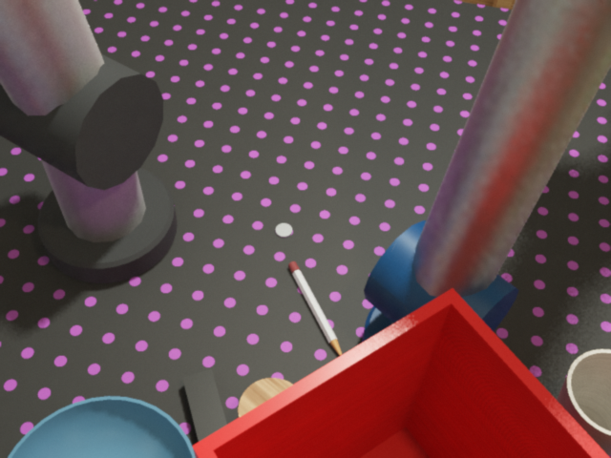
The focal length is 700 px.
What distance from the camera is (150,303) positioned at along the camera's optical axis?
719 mm

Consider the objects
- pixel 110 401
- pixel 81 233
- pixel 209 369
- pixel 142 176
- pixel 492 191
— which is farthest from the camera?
pixel 142 176

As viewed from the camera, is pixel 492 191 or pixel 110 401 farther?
pixel 110 401

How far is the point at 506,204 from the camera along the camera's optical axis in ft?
1.598

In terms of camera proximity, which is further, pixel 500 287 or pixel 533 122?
pixel 500 287

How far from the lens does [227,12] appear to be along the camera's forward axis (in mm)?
1018

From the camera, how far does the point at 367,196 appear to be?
0.814 meters

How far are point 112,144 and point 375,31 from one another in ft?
1.708

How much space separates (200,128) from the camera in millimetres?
874

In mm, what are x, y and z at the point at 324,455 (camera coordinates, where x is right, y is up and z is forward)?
(15, -178, 552)

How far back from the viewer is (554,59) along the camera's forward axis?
1.344 ft

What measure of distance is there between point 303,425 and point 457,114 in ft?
1.803

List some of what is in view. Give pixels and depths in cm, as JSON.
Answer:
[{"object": "pencil", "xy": [314, 306], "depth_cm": 71.2}, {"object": "block", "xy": [204, 404], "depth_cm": 63.7}]

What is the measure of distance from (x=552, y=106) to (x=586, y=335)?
36.0 centimetres

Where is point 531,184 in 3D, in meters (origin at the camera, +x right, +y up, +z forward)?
(0.153, 0.030, 0.476)

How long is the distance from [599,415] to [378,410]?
230 millimetres

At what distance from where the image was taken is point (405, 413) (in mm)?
608

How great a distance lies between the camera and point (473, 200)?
493 mm
